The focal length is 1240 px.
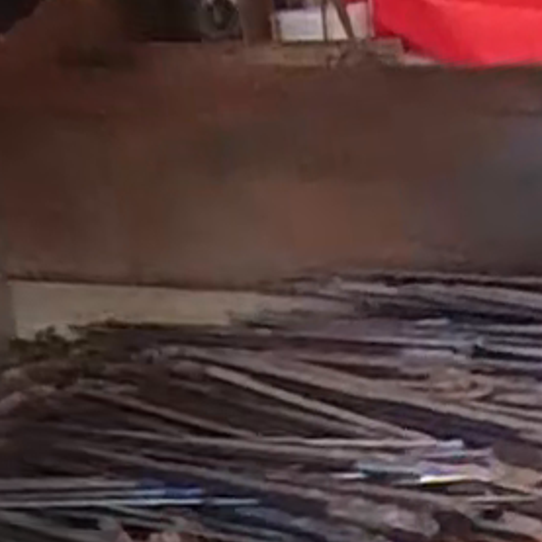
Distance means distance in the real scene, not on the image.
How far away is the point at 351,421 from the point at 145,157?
253 millimetres

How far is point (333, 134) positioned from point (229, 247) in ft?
0.271

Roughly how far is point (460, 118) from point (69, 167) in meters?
0.213

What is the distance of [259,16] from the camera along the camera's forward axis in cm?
69.1

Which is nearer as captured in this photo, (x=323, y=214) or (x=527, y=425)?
(x=527, y=425)

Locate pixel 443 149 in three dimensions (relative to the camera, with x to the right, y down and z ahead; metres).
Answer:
(0.081, -0.057, 0.584)

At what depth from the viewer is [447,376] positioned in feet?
1.540

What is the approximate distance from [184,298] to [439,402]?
22.6 centimetres

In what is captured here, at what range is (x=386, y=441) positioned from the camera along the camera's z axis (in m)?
0.421

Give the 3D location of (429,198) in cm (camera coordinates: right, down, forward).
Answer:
(7.6, -3.4, 59.2)

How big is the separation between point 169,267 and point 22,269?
0.092 metres

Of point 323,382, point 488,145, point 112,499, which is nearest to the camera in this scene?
point 112,499

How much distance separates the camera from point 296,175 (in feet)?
2.073

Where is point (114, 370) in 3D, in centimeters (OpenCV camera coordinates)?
(-6.5, 4.1, 51.5)

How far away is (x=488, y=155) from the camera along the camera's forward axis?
58.0cm

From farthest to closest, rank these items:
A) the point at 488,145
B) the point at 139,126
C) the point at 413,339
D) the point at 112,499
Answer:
the point at 139,126 → the point at 488,145 → the point at 413,339 → the point at 112,499

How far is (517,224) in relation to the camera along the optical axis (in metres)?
0.587

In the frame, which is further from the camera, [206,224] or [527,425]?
[206,224]

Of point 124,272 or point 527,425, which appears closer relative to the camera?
point 527,425

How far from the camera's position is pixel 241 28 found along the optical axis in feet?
2.286

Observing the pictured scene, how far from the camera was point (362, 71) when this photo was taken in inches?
23.59

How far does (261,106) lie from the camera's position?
619 mm

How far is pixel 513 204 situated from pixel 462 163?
0.101ft
